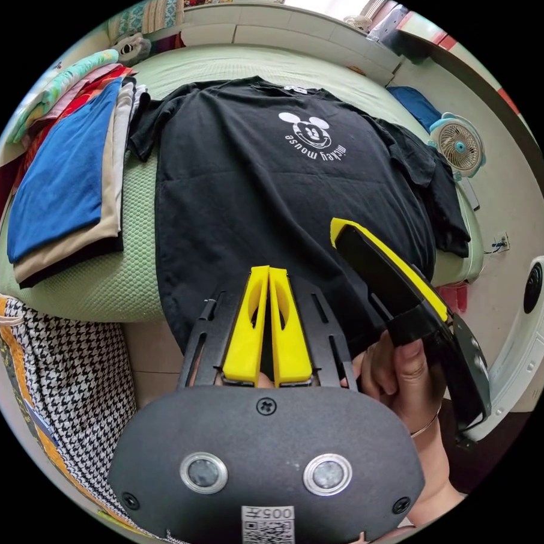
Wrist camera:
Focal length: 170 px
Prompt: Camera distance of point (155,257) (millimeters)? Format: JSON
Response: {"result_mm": 189}

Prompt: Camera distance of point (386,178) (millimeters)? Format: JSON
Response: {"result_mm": 278}

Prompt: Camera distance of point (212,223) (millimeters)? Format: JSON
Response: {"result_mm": 203}

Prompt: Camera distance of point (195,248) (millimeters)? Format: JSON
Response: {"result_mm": 197}

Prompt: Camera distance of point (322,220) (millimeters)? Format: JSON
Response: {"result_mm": 227}

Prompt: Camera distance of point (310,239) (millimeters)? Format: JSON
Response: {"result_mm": 214}

